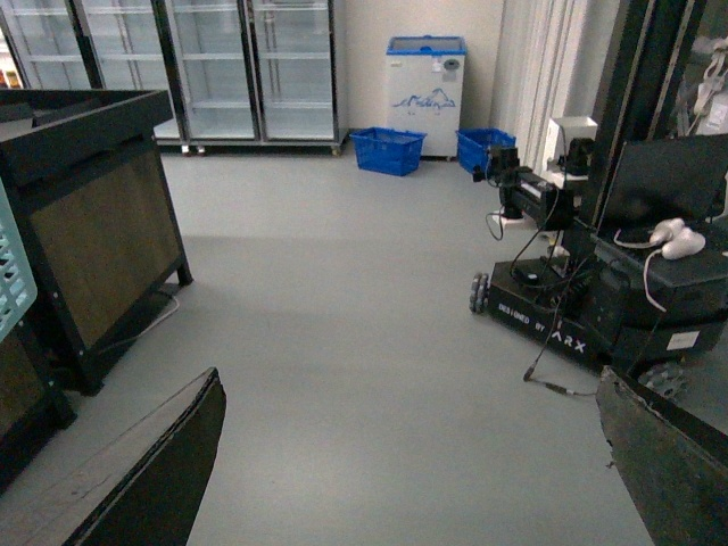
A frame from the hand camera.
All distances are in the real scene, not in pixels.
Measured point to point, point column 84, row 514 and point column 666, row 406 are 97 mm apart.
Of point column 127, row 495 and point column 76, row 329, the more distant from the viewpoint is point column 76, row 329.
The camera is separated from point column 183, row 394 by 82 mm.
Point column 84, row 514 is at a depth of 62 mm.
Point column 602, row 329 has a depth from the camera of 1178 mm.
